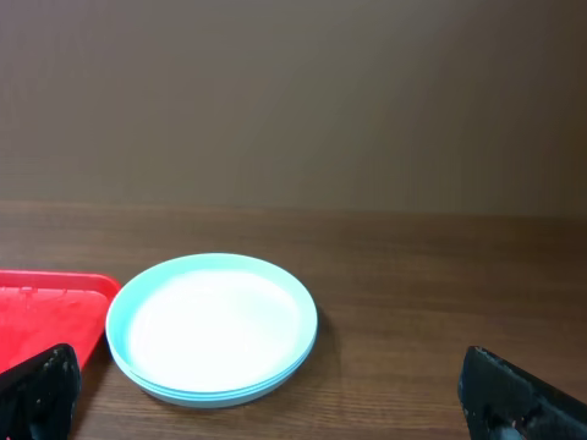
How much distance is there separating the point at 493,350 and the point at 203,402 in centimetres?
26.2

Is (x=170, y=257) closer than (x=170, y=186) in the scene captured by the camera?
Yes

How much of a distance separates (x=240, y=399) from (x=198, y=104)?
16.29 inches

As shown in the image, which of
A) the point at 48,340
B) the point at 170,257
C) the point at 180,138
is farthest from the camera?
the point at 180,138

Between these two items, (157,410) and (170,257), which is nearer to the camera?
(157,410)

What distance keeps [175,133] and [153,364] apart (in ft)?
1.190

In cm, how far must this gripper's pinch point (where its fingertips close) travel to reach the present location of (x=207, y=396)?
20.7

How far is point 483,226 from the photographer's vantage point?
2.001ft

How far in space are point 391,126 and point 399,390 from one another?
383 millimetres

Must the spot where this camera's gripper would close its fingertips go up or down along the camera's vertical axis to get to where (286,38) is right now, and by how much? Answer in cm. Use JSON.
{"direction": "up", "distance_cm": 27.6}

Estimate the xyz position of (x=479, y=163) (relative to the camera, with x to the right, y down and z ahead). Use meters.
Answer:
(0.280, -0.086, 0.614)

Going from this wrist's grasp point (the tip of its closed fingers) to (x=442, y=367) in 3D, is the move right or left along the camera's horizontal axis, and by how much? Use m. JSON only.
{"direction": "right", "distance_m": 0.132}

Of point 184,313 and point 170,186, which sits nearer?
point 184,313

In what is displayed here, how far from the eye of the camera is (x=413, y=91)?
56.3 cm

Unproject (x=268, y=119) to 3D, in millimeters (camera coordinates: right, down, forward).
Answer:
(-37, -146, 572)

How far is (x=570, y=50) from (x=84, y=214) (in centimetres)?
71.3

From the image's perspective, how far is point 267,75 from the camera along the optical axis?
0.544 m

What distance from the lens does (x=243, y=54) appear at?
53.2 cm

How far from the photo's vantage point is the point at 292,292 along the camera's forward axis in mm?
389

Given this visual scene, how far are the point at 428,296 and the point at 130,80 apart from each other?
477 millimetres

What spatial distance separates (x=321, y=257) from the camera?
50.0 centimetres

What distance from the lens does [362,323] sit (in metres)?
0.392

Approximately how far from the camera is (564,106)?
58.2cm

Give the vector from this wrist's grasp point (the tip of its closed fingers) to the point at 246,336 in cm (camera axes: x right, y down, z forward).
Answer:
(-3.6, 6.9, 25.7)

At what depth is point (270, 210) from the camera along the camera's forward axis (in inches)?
24.30

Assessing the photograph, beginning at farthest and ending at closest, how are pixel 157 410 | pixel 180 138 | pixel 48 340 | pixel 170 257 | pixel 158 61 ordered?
pixel 180 138 > pixel 158 61 > pixel 170 257 > pixel 48 340 > pixel 157 410

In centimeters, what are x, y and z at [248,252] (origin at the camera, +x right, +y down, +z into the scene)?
(-5.7, 4.1, 50.1)
